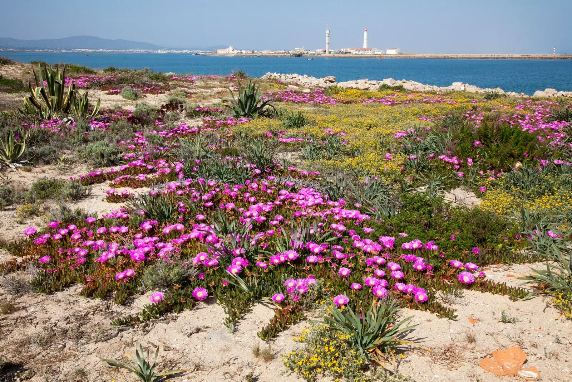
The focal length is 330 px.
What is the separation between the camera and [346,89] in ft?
73.0

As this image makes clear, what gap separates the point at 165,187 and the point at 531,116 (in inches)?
466

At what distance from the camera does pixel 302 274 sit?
11.6 ft

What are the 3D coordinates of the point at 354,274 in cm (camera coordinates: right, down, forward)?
(72, 88, 352)

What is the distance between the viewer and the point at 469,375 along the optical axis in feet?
7.95

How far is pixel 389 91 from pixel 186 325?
21288 millimetres

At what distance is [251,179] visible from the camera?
19.7 ft

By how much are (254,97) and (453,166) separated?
23.6ft

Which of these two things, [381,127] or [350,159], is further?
[381,127]

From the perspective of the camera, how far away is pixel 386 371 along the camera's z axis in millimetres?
2477

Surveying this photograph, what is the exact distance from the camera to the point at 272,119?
11266mm

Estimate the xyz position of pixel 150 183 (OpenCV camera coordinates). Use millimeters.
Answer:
(-2507, -132, 6160)

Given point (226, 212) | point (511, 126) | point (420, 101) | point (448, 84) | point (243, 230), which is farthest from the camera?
point (448, 84)

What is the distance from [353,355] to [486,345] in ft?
3.72

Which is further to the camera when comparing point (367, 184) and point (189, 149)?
point (189, 149)

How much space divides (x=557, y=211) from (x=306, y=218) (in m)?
3.67

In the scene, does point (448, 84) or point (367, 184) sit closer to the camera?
point (367, 184)

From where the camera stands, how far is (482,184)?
6266 mm

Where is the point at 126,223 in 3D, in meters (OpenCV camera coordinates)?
(-2.18, 0.45, 4.56)

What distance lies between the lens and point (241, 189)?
554 cm

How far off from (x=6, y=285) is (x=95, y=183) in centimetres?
336

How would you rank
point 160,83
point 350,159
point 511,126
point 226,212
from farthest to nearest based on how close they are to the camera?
point 160,83 > point 511,126 > point 350,159 > point 226,212

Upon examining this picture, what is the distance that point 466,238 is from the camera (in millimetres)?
3988
